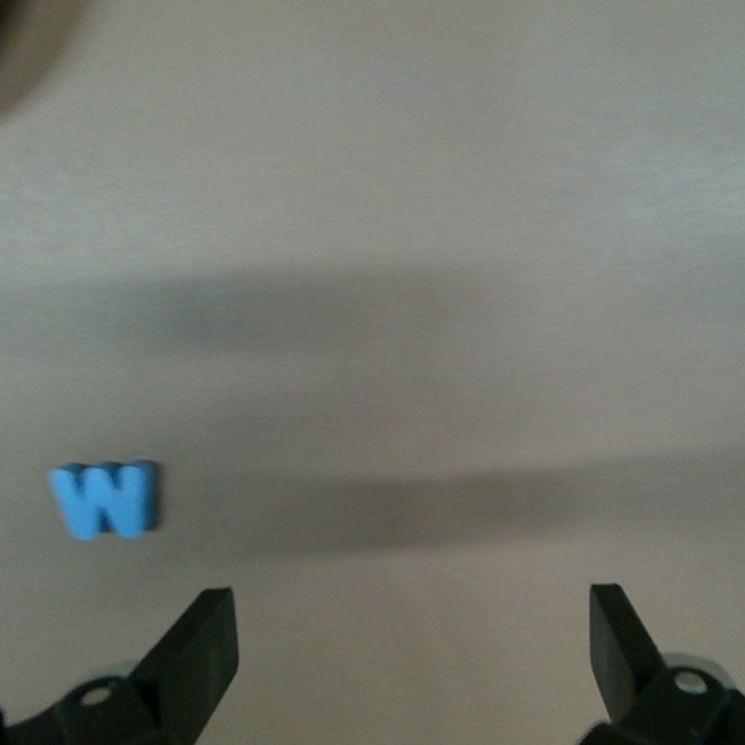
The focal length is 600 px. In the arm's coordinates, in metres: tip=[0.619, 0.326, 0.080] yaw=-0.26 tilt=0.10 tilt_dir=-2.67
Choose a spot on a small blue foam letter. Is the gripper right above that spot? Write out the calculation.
Small blue foam letter: at (106, 495)
Where the gripper would land: (439, 485)
Gap right in the picture ≈ -0.137 m
Gap up in the picture ≈ -0.003 m
Picture right, in the arm's axes = (cos(yaw), sin(yaw)) = (cos(-0.26), sin(-0.26)) = (0.966, -0.257)
Picture up, in the arm's axes = (-sin(yaw), cos(yaw)) = (0.257, 0.966)
Move = gap right · picture right + gap up · picture up = -0.137 · (0.966, -0.257) + (-0.003) · (0.257, 0.966) = (-0.133, 0.032) m
Goal = tip + move = (0.619, 0.326) + (-0.133, 0.032) = (0.486, 0.358) m
Length of the move = √((-0.133)² + 0.032²) = 0.137 m
Lined up (within 0.02 m)? 0.137 ≥ 0.02, so no
